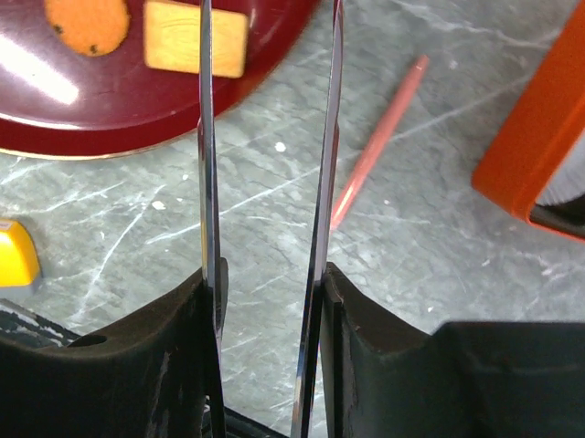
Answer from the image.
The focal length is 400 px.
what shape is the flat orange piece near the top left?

it's roughly round.

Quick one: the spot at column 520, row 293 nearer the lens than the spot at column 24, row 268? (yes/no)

No

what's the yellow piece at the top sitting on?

a dark red plate

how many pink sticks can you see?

there's one pink stick.

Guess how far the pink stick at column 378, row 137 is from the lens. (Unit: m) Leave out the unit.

0.277

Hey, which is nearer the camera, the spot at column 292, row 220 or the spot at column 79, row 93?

spot at column 79, row 93

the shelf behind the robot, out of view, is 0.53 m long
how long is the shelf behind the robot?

0.53 m

